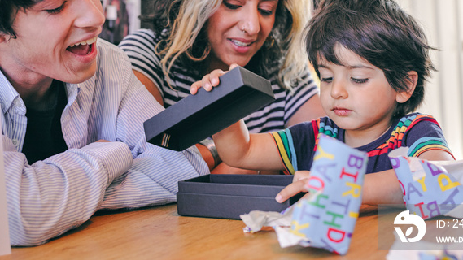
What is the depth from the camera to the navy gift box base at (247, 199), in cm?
84.3
